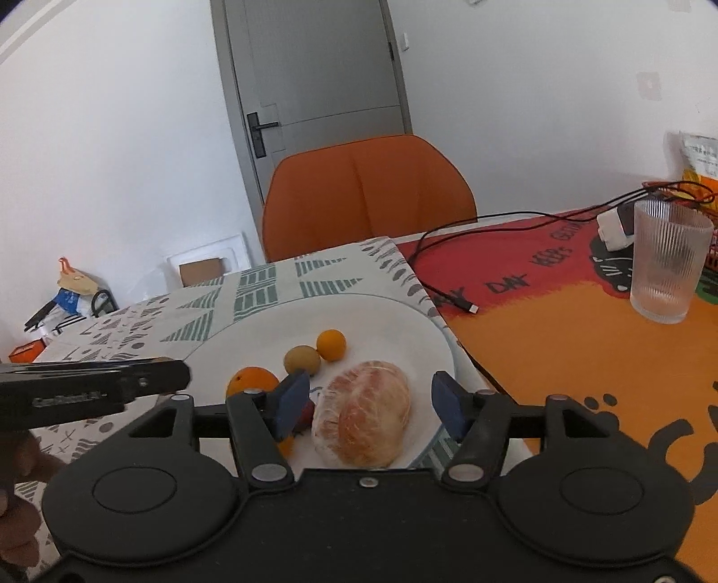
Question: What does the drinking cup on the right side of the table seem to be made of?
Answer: It seems to be made of clear glass or clear plastic.

Question: camera to the point at (230, 227) distance pls
Report lengths in inches.
Answer: 62.6 inches

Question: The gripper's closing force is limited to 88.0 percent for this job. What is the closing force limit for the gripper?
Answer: 88.0 percent

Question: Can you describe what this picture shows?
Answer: A gripper is held over a white plate of fruit on a table with colourful coverings, with an orange chair and a grey door behind it.

Question: what is distance of the peeled citrus near (363, 412) to the camera
Report lengths in inches.
Answer: 6.8 inches

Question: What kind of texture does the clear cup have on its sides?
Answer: Its sides have fine vertical ridges.

